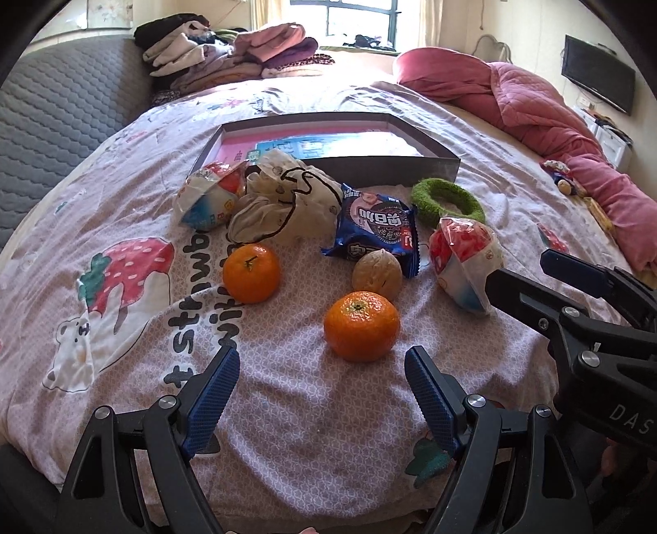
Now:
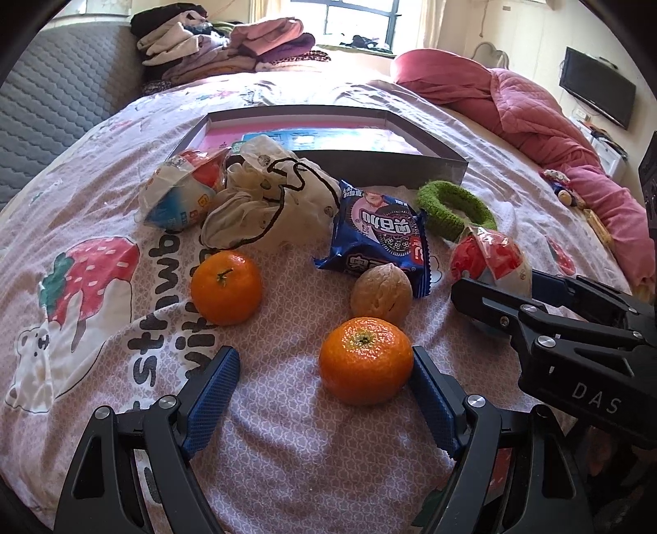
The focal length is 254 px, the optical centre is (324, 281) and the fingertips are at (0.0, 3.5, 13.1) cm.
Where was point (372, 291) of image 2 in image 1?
[367, 271]
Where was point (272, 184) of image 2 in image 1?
[285, 189]
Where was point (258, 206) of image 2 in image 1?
[275, 208]
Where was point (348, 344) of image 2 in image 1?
[345, 310]
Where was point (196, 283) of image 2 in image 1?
[226, 270]
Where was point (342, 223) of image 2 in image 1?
[343, 219]
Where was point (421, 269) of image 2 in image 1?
[410, 254]
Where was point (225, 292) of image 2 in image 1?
[251, 275]
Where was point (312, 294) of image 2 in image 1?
[321, 277]
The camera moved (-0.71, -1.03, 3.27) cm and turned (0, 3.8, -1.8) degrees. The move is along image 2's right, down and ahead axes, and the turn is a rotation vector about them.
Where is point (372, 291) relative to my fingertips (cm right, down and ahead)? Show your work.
Match in image 1: (367, 271)
Lens distortion: small
With the camera's turn undone = (367, 271) rotated by (0, -3.8, 1.8) degrees = (350, 272)
Shift in x = 350 - 372 = -22 px
Pixels from centre = 350 - 324 = 26 px
Depth = (focal length * move right - pixels from centre * move ahead) / shift = (254 * (-0.71) - 26 * 3.27) / (-22) = (-180.34 - 85.02) / (-22) = -265.36 / (-22) = 12.1 cm
Right of the camera = (x - centre x) * depth / focal length = (372 - 324) * 12.1 / 254 = 2.3 cm
Down from the camera = (y - centre y) * depth / focal length = (291 - 281) * 12.1 / 254 = 0.5 cm
From the fingertips = (right, down, depth) - fingertips = (2.3, 0.5, 12.1) - (0.0, 3.5, 13.1) = (2.3, -3.0, -1.0) cm
Would closing now pinch that exact spot? no
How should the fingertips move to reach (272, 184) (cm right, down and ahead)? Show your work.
Match in image 1: (285, 189)
Lens distortion: small
With the camera's turn undone = (285, 189) rotated by (0, -3.8, 1.8) degrees = (271, 186)
Shift in y = 186 - 184 = 2 px, too small to triangulate
Estimated depth ≈ 14.8 cm
Right of the camera ≈ -3.3 cm
Down from the camera ≈ -6.1 cm
From the fingertips = (right, down, depth) - fingertips = (-3.3, -6.1, 14.8) - (0.0, 3.5, 13.1) = (-3.3, -9.6, 1.7) cm
Would closing now pinch that exact spot? no
